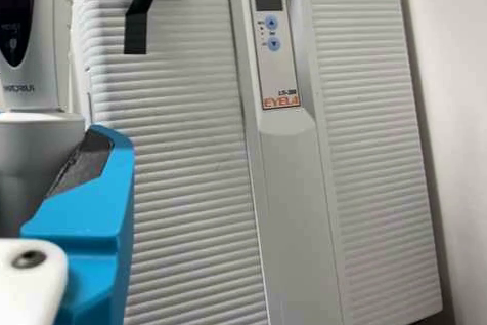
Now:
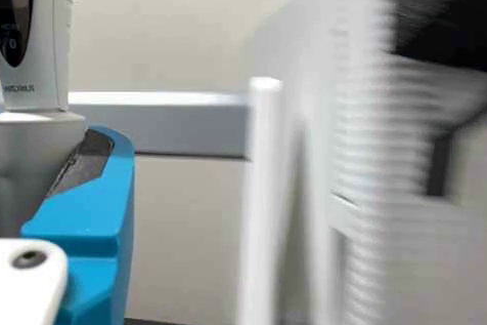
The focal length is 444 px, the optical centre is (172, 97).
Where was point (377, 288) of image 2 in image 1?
[105, 115]
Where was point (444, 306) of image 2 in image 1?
[147, 118]
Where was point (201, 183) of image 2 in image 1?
hidden
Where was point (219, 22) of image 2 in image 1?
hidden
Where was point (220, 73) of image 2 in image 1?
hidden
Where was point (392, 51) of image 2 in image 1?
out of view
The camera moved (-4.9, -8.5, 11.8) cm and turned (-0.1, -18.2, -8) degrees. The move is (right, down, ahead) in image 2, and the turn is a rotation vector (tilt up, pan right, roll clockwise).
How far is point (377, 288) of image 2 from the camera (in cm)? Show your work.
In image 1: (105, 115)
Lens distortion: small
With the camera's turn undone = (105, 115) rotated by (0.1, 18.2, 8) degrees = (245, 115)
Shift in y = 115 − 288 = -173 px
Pixels from centre = 115 − 97 = 18 px
Depth = (focal length × move down − pixels from centre × move ahead) / shift = (444 × (-8.5) − 18 × 11.8) / (-173) = (-3774 − 212.4) / (-173) = -3986.4 / (-173) = 23.0 cm
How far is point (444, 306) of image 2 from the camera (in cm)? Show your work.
In image 1: (147, 118)
Lens distortion: too large to triangulate
Depth by eye ≈ 23.2 cm
